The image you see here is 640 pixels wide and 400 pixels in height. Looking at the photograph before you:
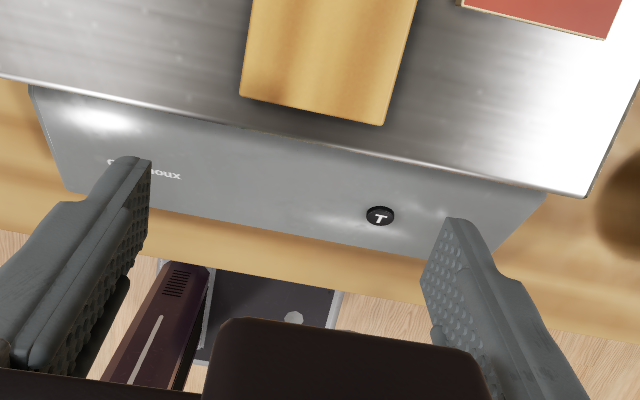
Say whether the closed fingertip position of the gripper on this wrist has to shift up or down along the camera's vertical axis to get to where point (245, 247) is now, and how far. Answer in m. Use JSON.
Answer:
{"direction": "down", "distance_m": 0.030}

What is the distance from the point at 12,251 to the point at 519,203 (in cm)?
148.4

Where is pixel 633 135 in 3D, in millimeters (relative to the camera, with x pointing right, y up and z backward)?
(232, 48, -359)

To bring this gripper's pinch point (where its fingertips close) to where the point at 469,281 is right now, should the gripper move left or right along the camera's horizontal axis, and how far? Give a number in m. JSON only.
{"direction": "right", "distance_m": 0.047}

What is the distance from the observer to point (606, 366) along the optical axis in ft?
5.160

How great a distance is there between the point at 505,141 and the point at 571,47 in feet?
0.173

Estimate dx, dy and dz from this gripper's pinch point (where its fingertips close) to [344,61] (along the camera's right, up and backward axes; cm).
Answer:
(1.9, 7.1, -6.2)

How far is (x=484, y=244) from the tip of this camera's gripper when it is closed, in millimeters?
59

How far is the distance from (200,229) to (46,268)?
291mm

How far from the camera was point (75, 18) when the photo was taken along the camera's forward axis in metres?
0.225

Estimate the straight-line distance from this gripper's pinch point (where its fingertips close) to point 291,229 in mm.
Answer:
181

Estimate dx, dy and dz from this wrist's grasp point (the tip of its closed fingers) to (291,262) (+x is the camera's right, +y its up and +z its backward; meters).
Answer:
(-0.016, -0.043, -0.240)

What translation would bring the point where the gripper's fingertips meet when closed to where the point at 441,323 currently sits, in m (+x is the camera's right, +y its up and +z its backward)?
(0.044, -0.029, 0.013)

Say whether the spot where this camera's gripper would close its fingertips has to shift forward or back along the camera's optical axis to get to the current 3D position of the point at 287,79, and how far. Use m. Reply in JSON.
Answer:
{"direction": "forward", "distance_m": 0.064}

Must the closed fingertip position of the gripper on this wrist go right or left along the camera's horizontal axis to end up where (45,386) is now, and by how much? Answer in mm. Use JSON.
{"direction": "left", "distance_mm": 29}

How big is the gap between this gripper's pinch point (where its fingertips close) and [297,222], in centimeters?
17.2

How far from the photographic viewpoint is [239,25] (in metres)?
0.227

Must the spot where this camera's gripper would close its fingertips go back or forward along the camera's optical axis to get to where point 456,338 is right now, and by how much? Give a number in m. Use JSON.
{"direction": "back", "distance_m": 0.026}

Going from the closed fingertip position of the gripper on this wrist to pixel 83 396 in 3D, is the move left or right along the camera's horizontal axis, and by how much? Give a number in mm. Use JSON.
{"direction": "left", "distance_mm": 24}

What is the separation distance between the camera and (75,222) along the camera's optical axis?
110mm
